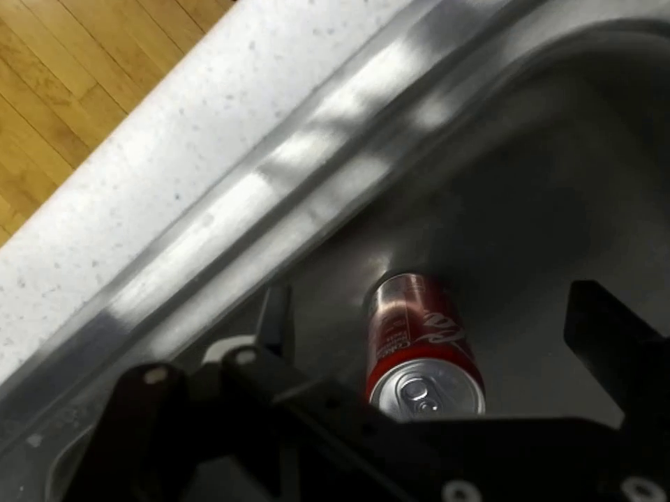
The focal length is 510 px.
Distance of the can seen at (417, 328) from camera < 50 cm? Reply YES or NO.
YES
Quick one: depth of point (607, 148)? Reply in plain English.
About 29.2 cm.
Is point (380, 152) less than 40 cm from the camera? Reply YES or NO.
YES
Does the camera see point (412, 193) at a greater distance than point (318, 95)? Reply YES or NO.
YES
Give the depth of point (49, 42) relative to the camera. Reply in plain English.
Roughly 100.4 cm.
Find the distance between point (339, 275) and the camera. Reply in plain English.
Maybe 33.2 cm.
Report the depth value at point (1, 458). Reply in plain English.
Around 24.0 cm.
